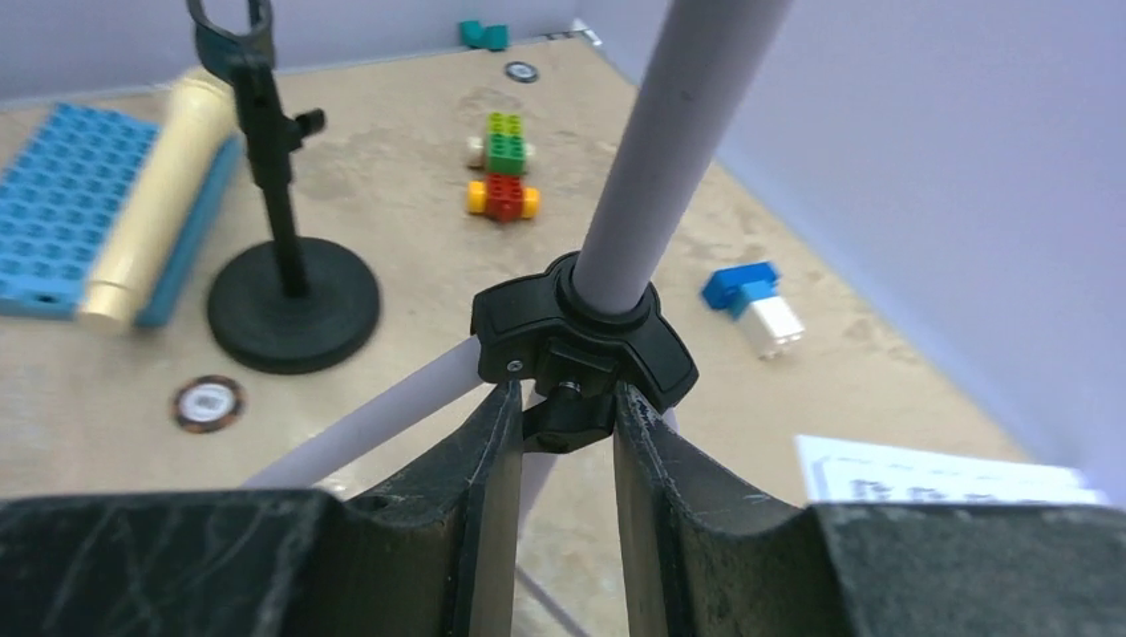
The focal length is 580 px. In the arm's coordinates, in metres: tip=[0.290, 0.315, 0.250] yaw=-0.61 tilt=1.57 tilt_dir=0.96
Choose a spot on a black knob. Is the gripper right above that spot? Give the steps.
Black knob: pixel (571, 422)
Where the gripper would land: (566, 428)
Error right in the image ~ 0.000 m
Error up in the image ~ -0.003 m
Image right, in the arm's axes = (cos(yaw), sin(yaw)) = (cos(-0.61), sin(-0.61)) = (0.820, -0.573)
Image up, in the arm's axes = (-sin(yaw), cos(yaw)) = (0.573, 0.820)
Move = error right * image right + error up * image up = 0.000 * (0.820, -0.573) + (-0.003) * (0.573, 0.820) = (-0.002, -0.002) m
Goal = tip + move = (0.290, 0.315) + (-0.002, -0.002) = (0.288, 0.313) m
Distance to move = sqrt((-0.002)**2 + (-0.002)**2) = 0.003 m
Lined up (within 0.02 m)? 0.003 < 0.02, so yes
